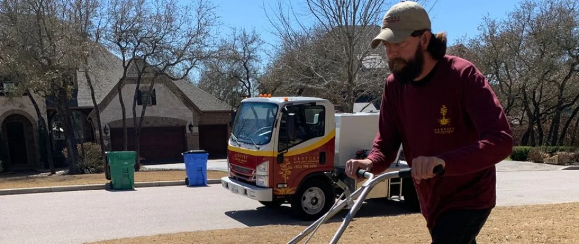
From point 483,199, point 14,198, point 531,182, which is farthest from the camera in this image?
point 531,182

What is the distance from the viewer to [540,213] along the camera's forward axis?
8.10 meters

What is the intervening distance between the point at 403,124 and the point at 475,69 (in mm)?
561

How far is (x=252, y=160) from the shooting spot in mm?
9234

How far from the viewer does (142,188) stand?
14.2 m

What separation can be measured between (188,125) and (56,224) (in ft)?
77.9

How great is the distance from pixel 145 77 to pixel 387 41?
24.5 metres

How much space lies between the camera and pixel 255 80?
124 feet

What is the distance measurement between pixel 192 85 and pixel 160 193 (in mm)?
25568

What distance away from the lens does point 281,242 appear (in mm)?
6539

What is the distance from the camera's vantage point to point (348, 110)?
17469 millimetres

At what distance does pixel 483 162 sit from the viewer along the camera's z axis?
7.55ft

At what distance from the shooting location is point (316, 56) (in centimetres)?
1741

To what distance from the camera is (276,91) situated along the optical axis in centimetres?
2516

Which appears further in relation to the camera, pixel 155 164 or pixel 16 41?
pixel 155 164

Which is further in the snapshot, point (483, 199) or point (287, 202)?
point (287, 202)

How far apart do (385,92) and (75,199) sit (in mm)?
10601

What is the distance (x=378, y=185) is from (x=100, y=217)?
5.41 m

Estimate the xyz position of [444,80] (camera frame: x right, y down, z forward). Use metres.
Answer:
(0.84, -0.22, 2.68)

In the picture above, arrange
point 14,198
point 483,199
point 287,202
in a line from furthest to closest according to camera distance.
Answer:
point 14,198
point 287,202
point 483,199

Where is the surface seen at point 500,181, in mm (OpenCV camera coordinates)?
(6914, 1951, 16219)

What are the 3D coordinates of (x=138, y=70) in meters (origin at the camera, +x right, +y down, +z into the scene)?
(-7.26, -2.48, 23.78)
